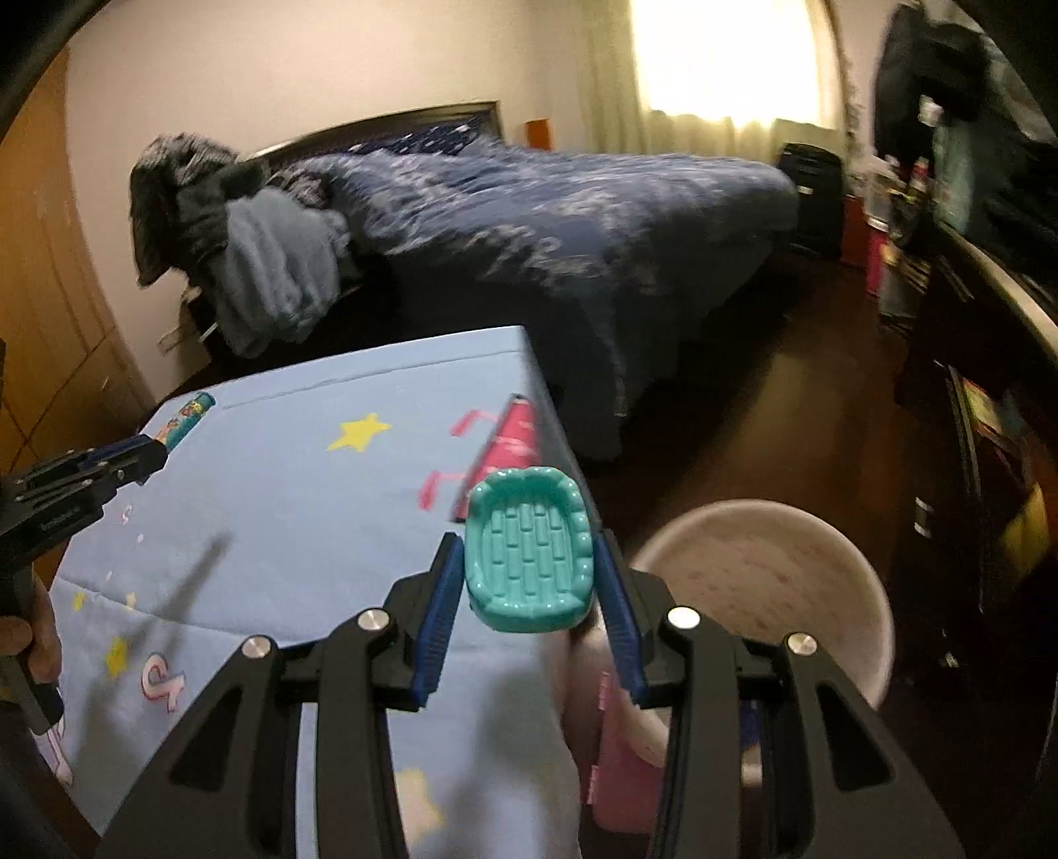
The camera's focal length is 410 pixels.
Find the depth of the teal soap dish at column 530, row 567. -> About 11.3 cm
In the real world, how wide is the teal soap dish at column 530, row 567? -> About 3.6 cm
